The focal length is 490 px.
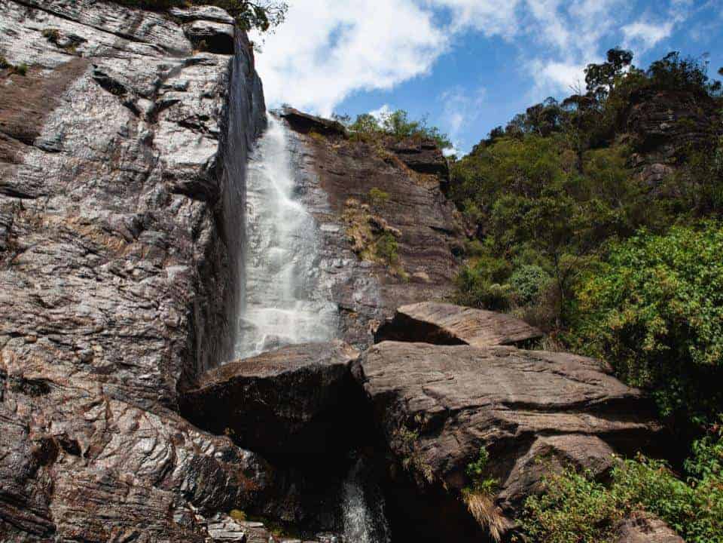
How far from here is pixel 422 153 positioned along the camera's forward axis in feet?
105

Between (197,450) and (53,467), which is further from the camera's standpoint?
(197,450)

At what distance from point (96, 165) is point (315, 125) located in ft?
69.2

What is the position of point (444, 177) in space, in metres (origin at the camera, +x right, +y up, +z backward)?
(5.33, 6.01, -31.11)

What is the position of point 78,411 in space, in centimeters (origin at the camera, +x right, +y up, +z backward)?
(-474, -234, -814)

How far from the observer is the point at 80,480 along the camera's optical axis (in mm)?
7301

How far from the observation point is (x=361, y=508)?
11398 mm

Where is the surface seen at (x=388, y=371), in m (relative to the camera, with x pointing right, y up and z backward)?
(0.58, -2.11, -10.29)

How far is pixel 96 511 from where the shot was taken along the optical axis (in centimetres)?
704

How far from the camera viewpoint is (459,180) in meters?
34.3

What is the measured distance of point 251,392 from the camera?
9.68 m

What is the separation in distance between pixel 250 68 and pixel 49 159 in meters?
18.4

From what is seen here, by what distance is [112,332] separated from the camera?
9617 millimetres

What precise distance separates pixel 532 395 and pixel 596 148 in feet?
133

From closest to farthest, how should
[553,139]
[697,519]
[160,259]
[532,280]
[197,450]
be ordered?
[697,519] → [197,450] → [160,259] → [532,280] → [553,139]

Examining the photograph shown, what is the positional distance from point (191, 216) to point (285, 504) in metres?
7.45

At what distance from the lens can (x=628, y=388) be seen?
9859 millimetres

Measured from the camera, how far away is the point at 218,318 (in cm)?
1311

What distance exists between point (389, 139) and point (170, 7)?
1546cm

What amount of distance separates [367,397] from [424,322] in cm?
324

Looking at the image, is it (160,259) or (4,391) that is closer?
(4,391)

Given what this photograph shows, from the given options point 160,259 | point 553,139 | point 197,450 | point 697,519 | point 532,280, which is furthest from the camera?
point 553,139

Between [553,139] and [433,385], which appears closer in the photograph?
[433,385]
